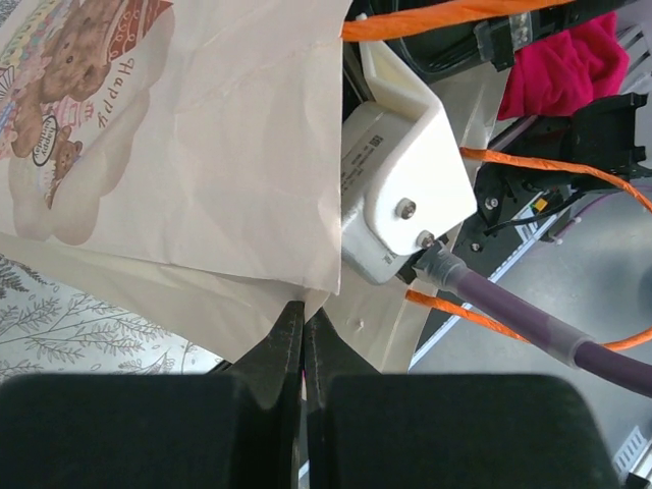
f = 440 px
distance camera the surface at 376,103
The z-distance from the camera to the surface at 376,103 is 12.6 centimeters.
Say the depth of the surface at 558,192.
Looking through the camera, the surface at 558,192 is about 53.7 centimeters away.
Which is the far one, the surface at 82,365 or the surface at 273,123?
Out of the surface at 82,365 and the surface at 273,123, the one further from the camera is the surface at 82,365.
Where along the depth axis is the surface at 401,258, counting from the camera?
Relative to the camera, the surface at 401,258 sits at a depth of 13.1 centimeters.
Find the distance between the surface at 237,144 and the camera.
In this image, the depth of the surface at 237,144 is roughly 12.7 centimeters.
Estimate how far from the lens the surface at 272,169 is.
Seen from the camera, the surface at 272,169 lies at a depth of 12.2 centimeters.
